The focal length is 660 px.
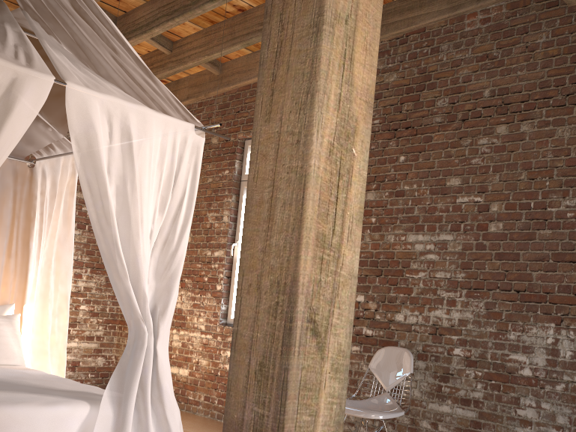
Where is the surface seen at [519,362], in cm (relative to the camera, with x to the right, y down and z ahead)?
(148, 94, 412)

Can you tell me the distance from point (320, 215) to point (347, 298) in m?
0.30

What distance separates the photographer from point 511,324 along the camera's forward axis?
4208mm

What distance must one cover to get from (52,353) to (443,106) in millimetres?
3412

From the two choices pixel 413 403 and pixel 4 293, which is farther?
pixel 4 293

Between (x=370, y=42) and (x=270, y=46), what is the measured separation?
332mm

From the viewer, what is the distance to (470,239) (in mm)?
4534

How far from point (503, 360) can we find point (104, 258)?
2575mm

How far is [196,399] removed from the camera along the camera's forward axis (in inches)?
247

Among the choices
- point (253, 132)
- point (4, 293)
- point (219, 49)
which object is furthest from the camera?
point (219, 49)

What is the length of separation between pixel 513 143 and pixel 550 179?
379mm

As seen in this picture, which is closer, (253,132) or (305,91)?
(305,91)

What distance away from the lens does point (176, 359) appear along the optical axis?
259 inches

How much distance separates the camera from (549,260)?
412 centimetres

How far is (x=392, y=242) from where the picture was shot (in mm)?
4980

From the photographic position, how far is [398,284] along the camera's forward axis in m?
4.89

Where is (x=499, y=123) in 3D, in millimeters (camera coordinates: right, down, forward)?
(1432, -627, 4544)

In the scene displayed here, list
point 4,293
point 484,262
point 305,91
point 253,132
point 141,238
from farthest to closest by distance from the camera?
1. point 4,293
2. point 484,262
3. point 141,238
4. point 253,132
5. point 305,91

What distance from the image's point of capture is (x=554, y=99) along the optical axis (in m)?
4.30

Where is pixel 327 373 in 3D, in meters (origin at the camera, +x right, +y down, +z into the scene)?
(0.13, 0.50, 2.07)

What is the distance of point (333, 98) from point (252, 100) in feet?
14.3

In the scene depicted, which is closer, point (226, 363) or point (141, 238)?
point (141, 238)

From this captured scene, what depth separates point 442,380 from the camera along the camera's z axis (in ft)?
14.7
